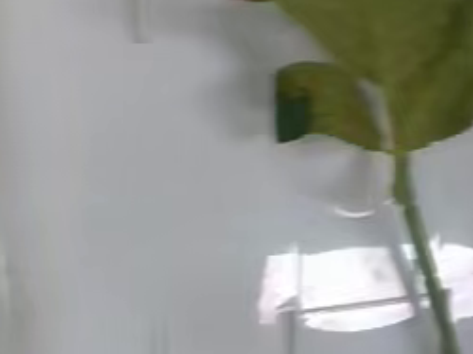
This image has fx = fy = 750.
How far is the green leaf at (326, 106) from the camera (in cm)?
21.7
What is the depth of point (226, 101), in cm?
24.2
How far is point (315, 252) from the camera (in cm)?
26.4
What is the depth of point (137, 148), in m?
0.244
